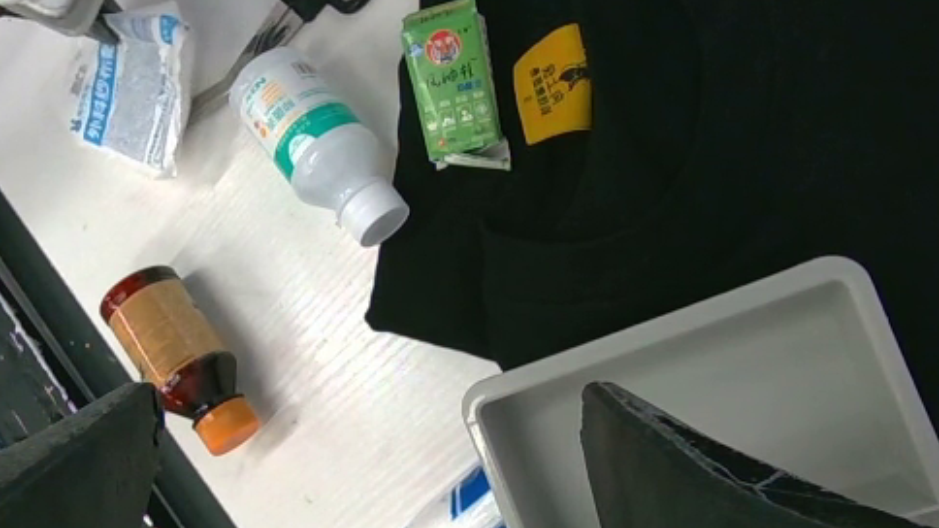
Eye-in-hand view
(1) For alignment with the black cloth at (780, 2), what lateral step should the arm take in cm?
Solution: Right by 15.4cm
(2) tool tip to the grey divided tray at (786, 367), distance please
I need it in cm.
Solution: ~20.3cm
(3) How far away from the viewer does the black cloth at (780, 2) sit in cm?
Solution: ~28.2cm
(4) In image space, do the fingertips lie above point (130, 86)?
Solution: No
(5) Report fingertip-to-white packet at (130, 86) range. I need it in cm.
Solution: ~32.0cm
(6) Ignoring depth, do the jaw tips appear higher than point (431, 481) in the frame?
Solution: Yes
